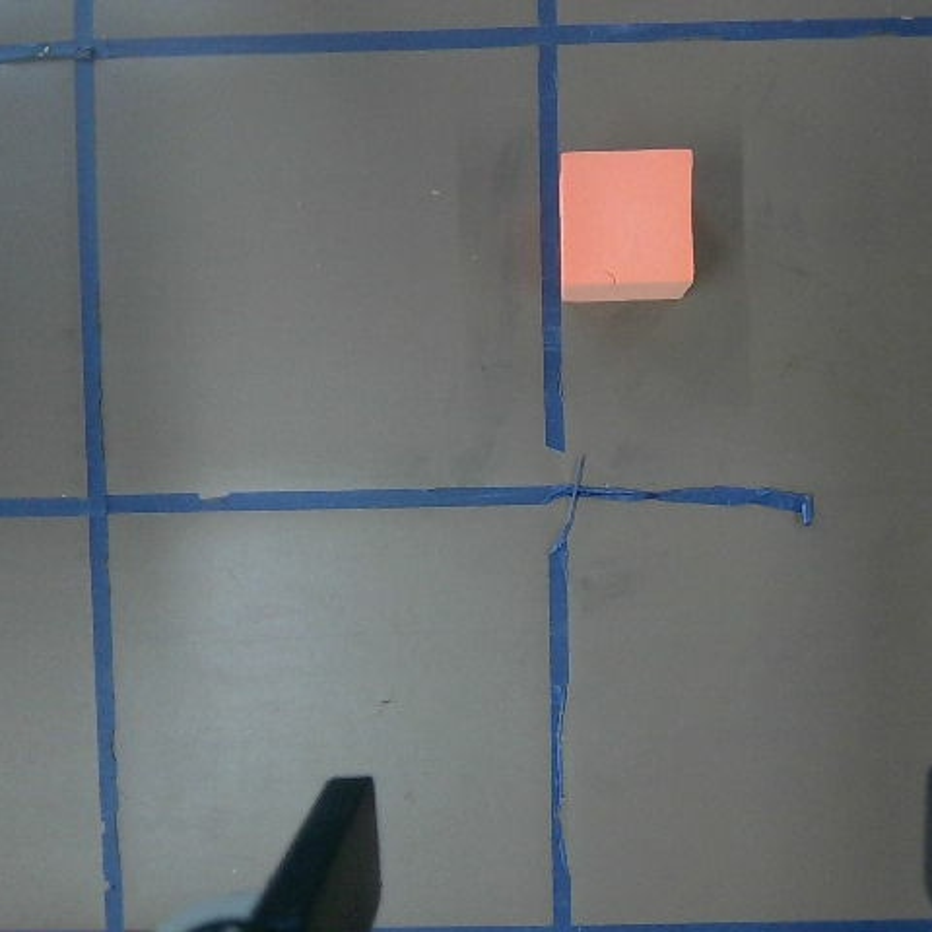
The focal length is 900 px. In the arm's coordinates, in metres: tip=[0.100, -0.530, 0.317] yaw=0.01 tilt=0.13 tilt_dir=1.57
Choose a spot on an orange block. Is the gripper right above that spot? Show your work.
Orange block: at (628, 251)
Going straight down, the gripper lands at: (607, 591)
Error right in the image ≈ 0.011 m
Error up in the image ≈ 0.164 m
Image right, in the arm's axes = (cos(yaw), sin(yaw)) = (cos(0.01), sin(0.01)) = (1.000, 0.010)
Image up, in the arm's axes = (-sin(yaw), cos(yaw)) = (-0.010, 1.000)
Move = error right · image right + error up · image up = 0.011 · (1.000, 0.010) + 0.164 · (-0.010, 1.000) = (0.009, 0.164) m
Target = tip + move = (0.100, -0.530) + (0.009, 0.164) = (0.109, -0.366) m
Length of the move = √(0.009² + 0.164²) = 0.164 m
Lined up (within 0.02 m)? 0.164 ≥ 0.02, so no
